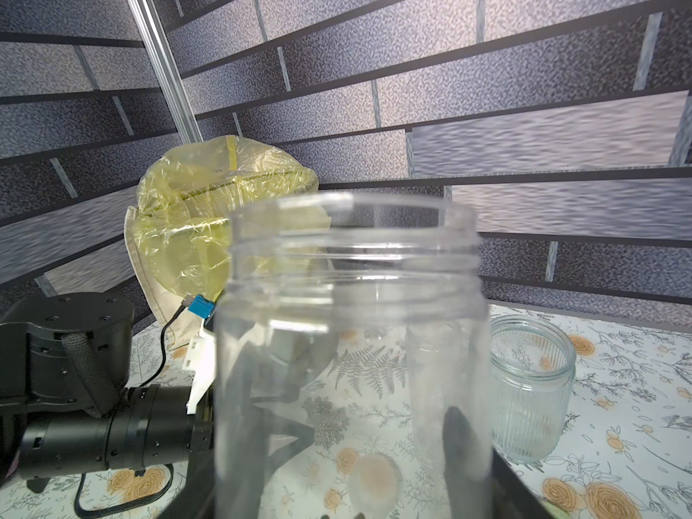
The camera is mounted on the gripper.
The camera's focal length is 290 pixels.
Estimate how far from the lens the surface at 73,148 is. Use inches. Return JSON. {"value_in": 22.4}
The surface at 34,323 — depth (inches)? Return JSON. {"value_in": 7.4}
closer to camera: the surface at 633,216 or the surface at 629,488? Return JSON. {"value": "surface at 629,488"}
